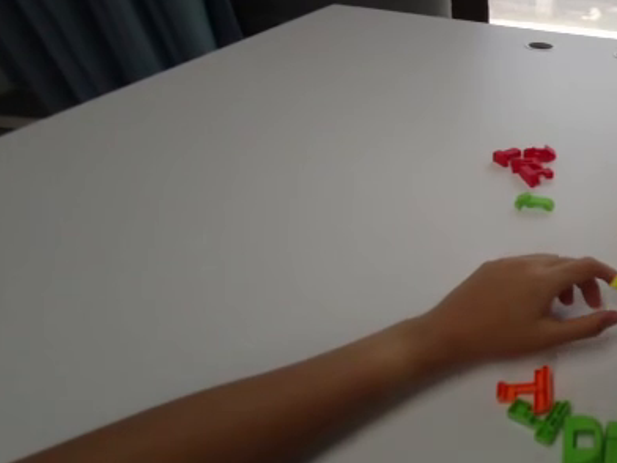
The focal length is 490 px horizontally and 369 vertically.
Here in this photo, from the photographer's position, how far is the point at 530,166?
21.76 inches

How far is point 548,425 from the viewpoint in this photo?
1.076 ft

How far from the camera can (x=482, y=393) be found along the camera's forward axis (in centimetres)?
36.0

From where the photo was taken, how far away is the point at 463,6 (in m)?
1.56

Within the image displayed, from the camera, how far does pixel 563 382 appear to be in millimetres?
354

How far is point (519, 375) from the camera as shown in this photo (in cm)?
36.3

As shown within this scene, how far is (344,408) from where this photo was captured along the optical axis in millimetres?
361
